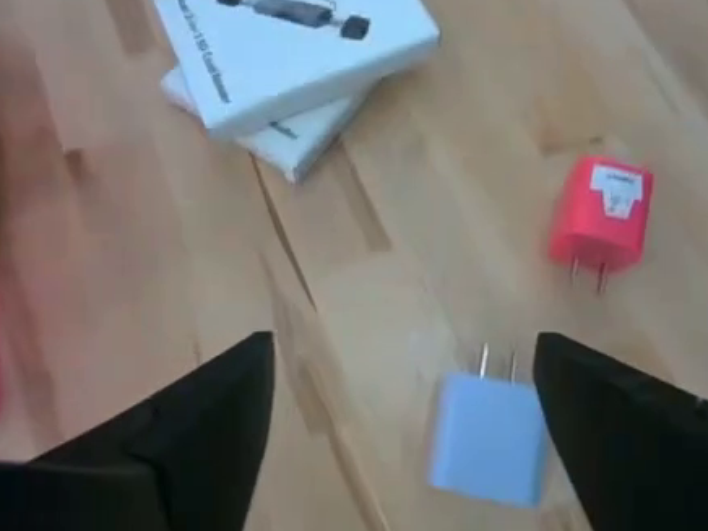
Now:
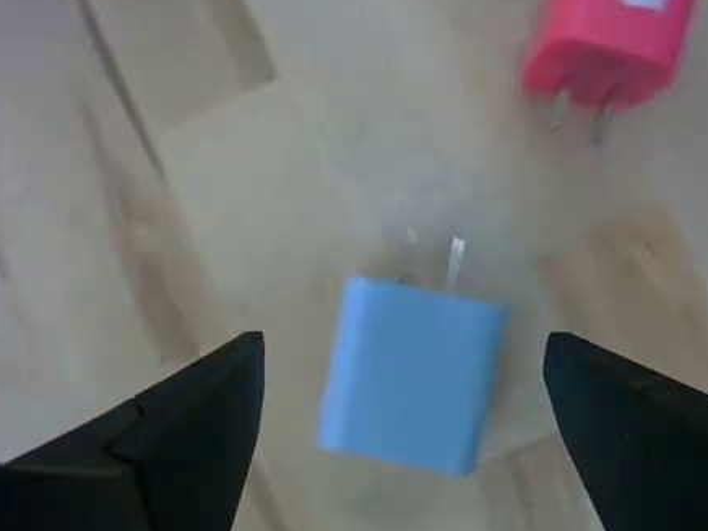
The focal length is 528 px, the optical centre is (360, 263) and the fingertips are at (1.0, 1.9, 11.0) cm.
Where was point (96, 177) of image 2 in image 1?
[270, 309]
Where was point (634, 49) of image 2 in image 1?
[615, 241]
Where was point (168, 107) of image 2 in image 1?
[319, 264]
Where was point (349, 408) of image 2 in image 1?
[451, 458]
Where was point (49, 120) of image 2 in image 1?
[241, 272]
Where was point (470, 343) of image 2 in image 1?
[530, 415]
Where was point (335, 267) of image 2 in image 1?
[431, 369]
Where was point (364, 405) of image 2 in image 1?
[461, 455]
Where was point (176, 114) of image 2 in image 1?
[325, 269]
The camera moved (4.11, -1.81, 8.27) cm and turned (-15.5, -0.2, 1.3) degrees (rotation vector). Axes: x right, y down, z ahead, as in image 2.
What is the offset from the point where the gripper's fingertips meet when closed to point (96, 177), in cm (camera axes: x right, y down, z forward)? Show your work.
Same point in image 1: (270, 309)
Lens distortion: small
Corrected for the turn = (270, 309) rotated by (15.5, 0.2, -1.3) degrees = (270, 167)
Shift in x = 270 - 96 = 174 px
Pixels from centre = 270 - 360 = -90 px
Depth = (focal length * move right - pixels from centre * move ahead) / shift = (528 * 4.11 - (-90) * 8.27) / 174 = (2170.08 - (-744.3)) / 174 = 2914.38 / 174 = 16.7 cm
Right of the camera = (x - centre x) * depth / focal length = (96 - 360) * 16.7 / 528 = -8.3 cm
Down from the camera = (y - centre y) * depth / focal length = (177 - 263) * 16.7 / 528 = -2.7 cm
Offset = (right, down, depth) - fingertips = (-8.3, -2.7, 16.7) - (1.0, 1.9, 11.0) = (-9.3, -4.6, 5.7) cm
Would the fingertips close on that exact spot? no
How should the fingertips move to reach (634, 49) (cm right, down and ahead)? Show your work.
Same point in image 1: (615, 241)
Lens distortion: small, but there's too little parallax to triangulate reliably
Depth: about 12.9 cm
Right of the camera = (x - centre x) * depth / focal length = (634 - 360) * 12.9 / 528 = 6.7 cm
Down from the camera = (y - centre y) * depth / focal length = (49 - 263) * 12.9 / 528 = -5.2 cm
Offset = (right, down, depth) - fingertips = (6.7, -5.2, 12.9) - (1.0, 1.9, 11.0) = (5.7, -7.1, 1.9) cm
Would the fingertips close on that exact spot? no
